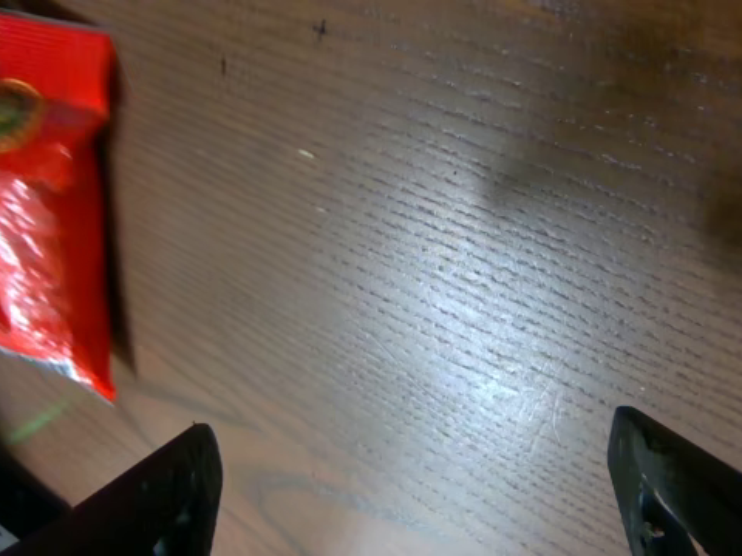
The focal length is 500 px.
how much do i slide the jaws over and up or down so they're lined up on the red snack packet
Round it. Answer in a sentence.
Answer: The end effector points straight at the red snack packet after shifting 14 cm left and 5 cm up.
Forward gap along the approach axis between gripper tips and the red snack packet? Round it. Answer in a sentence.
Answer: The axial distance from the jaws to the red snack packet is 12 cm.
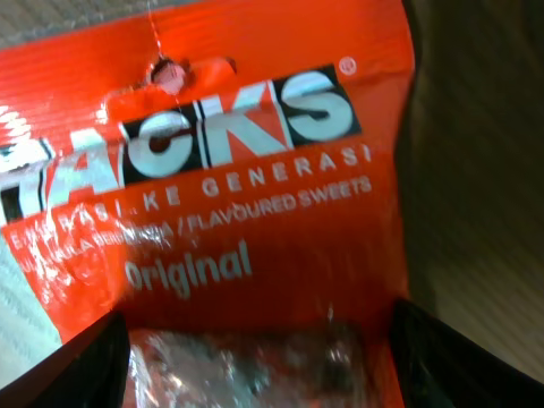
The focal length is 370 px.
how much do i slide the jaws over and up or down so they're lined up on the red snack packet at (188, 197)
Round it. Answer in a sentence.
Answer: The end effector points straight at the red snack packet at (188, 197) after shifting 1 cm left and 4 cm up.
